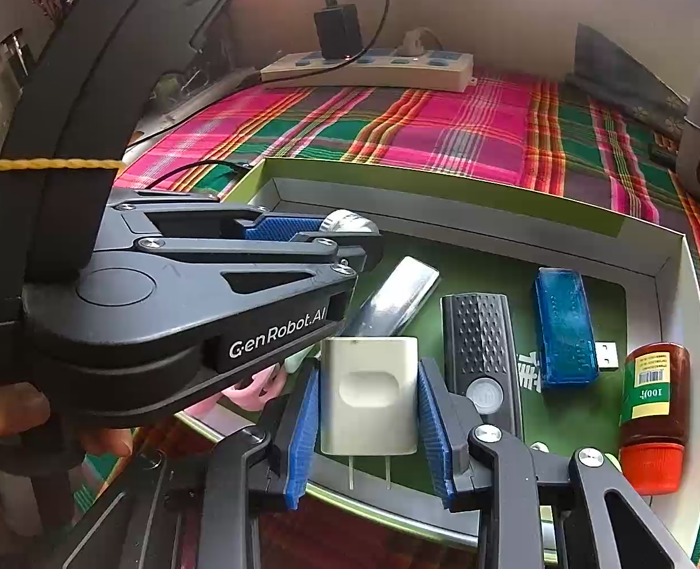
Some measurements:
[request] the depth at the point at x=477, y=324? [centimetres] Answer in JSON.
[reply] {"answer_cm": 12.3}
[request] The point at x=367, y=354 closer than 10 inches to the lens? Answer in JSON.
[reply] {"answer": true}
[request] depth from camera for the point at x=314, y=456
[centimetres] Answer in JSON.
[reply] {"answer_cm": 12.5}
